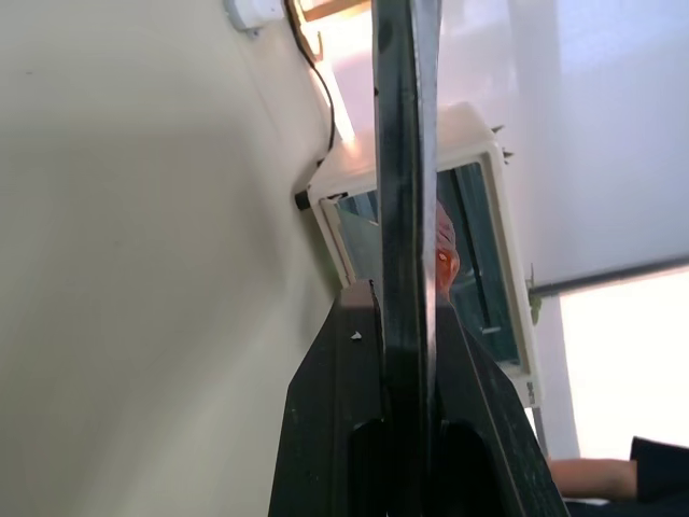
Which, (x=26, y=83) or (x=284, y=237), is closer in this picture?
(x=26, y=83)

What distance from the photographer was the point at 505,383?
2.57 inches

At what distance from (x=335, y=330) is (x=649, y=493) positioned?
3.729 feet

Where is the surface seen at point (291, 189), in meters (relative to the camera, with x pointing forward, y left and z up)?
(0.398, 0.049, 0.068)

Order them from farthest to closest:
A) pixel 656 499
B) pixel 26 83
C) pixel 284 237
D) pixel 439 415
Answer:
pixel 656 499, pixel 284 237, pixel 26 83, pixel 439 415

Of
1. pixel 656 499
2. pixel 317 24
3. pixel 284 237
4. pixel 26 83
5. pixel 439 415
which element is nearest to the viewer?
pixel 439 415

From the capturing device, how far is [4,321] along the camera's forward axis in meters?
0.126

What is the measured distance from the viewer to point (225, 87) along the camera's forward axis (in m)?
0.312

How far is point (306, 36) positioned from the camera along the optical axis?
0.563 meters

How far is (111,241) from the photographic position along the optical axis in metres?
0.173

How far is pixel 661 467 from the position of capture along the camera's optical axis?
0.887 meters

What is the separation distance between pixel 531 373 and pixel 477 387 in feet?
1.462

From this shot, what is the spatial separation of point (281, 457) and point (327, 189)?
34.3cm

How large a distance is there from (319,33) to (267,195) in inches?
15.88

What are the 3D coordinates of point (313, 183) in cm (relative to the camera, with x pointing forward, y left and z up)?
(39.9, 2.8, 7.3)

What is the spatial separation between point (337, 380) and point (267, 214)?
278 millimetres

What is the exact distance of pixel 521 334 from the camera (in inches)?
17.07

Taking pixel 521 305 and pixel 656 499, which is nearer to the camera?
pixel 521 305

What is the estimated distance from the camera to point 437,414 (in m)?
0.062

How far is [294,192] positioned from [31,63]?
260 mm

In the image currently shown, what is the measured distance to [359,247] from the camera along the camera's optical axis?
409mm

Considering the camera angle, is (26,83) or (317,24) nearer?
(26,83)

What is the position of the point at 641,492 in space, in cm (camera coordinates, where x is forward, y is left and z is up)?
(87.9, -62.9, -49.0)
